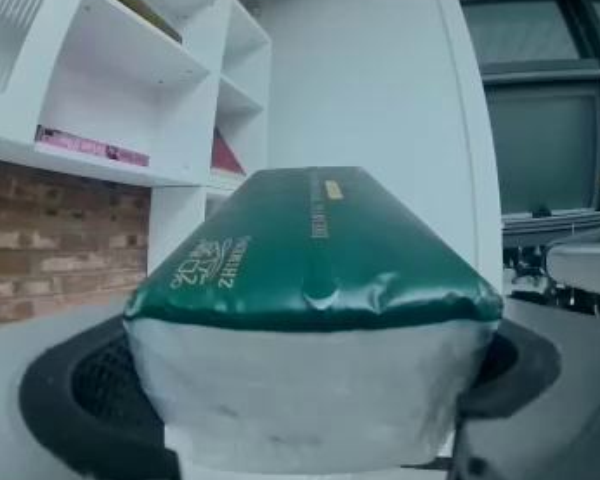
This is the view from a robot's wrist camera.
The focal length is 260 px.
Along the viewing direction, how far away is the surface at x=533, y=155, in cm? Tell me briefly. Looks like 100.8 centimetres.
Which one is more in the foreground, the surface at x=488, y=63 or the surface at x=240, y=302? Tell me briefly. the surface at x=240, y=302
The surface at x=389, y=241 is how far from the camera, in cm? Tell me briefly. Somewhere near 9.7 centimetres.
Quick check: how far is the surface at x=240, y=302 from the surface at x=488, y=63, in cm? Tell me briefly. approx 164.9 centimetres
